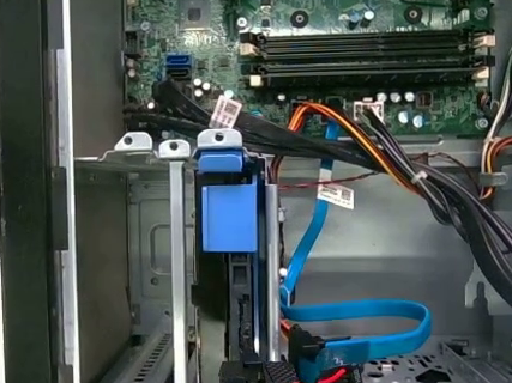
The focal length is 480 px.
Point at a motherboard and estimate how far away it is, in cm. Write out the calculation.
Position in the image: (270, 8)
Edges: (126, 22), (492, 22)
Size in pixels = 492 - 126 = 366 px
Physical size: about 24.8 cm
Distance from the camera = focal length * physical size / size in pixels = 480 * 24.8 / 366 = 32.5 cm
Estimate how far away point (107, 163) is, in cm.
21.4
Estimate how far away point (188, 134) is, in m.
0.288
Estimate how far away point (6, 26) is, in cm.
17.6
